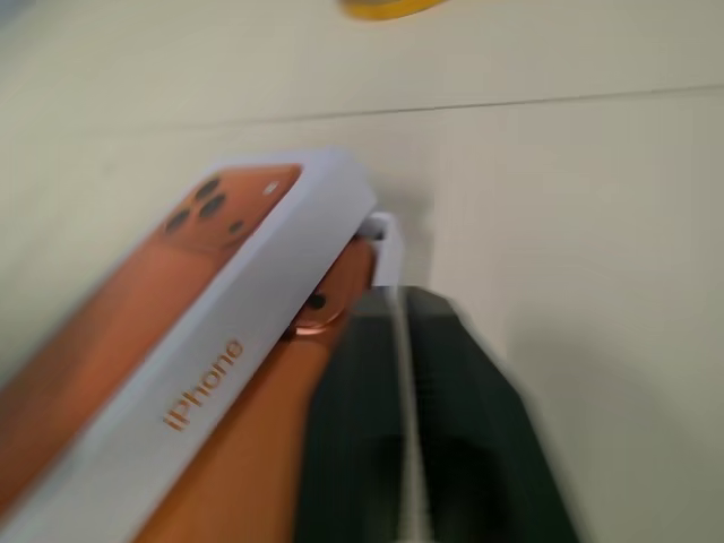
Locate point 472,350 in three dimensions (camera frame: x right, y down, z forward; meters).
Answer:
(0.019, 0.013, 0.073)

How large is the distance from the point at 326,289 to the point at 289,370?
0.027 metres

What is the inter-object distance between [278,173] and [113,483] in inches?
3.90

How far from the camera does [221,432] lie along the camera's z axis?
0.369 feet

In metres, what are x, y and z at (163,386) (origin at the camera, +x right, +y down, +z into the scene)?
(-0.045, 0.027, 0.104)

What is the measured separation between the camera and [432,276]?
167 millimetres

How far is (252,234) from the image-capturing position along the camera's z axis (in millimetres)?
129

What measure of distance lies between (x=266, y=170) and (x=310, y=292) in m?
0.053

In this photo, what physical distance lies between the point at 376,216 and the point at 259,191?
3.9 centimetres

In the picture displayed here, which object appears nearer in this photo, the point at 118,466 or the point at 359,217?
the point at 118,466

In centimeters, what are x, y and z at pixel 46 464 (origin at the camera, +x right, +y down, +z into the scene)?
(-7.2, 4.5, 10.2)

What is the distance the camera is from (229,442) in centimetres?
11.0

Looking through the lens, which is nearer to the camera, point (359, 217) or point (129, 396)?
point (129, 396)

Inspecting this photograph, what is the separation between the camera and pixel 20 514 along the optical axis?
0.095m

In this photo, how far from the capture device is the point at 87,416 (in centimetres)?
10.7

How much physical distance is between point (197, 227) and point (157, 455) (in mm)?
77

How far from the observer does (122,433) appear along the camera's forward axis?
9.9 centimetres

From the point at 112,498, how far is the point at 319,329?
62mm

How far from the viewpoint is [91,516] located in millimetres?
96

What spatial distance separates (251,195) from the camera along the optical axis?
149mm
